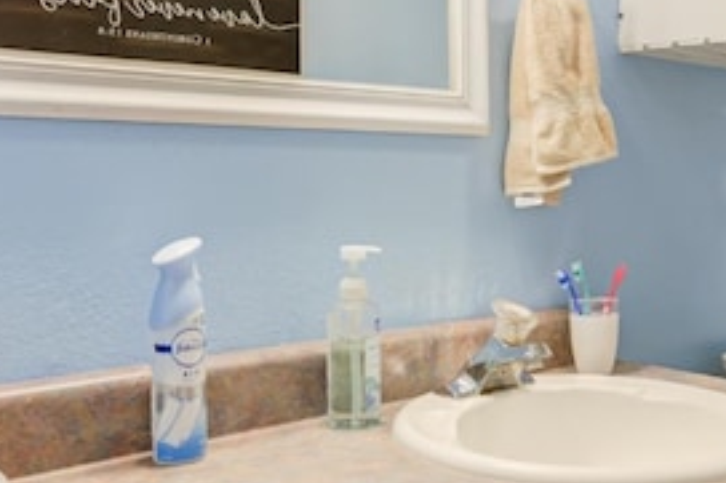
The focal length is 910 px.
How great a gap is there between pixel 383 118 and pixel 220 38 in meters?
0.24

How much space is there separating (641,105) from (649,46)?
0.41ft

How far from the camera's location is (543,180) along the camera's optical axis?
1285mm

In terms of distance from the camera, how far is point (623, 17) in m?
1.47

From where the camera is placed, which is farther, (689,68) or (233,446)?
(689,68)

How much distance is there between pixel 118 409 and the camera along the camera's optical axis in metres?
0.96

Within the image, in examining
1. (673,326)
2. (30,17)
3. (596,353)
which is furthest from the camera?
(673,326)

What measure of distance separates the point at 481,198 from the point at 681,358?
585mm

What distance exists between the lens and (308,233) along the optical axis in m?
1.13

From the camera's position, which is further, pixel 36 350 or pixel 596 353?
pixel 596 353

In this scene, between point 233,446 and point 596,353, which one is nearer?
point 233,446

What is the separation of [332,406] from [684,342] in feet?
2.77

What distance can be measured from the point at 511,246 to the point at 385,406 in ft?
1.12

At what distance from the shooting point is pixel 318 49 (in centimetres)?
112

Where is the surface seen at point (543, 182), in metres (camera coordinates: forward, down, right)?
(1.29, -0.08, 0.26)

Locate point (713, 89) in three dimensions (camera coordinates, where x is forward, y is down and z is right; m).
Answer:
(1.67, -0.29, 0.67)

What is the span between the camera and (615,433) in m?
1.20

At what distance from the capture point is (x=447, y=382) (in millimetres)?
1208

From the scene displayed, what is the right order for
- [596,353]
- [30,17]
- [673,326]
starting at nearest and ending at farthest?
[30,17] → [596,353] → [673,326]

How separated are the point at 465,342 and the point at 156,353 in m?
0.46

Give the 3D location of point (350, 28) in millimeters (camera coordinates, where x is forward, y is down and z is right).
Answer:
(1149, -273, -14)

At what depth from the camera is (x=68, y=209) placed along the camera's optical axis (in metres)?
0.96

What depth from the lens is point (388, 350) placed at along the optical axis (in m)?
1.16
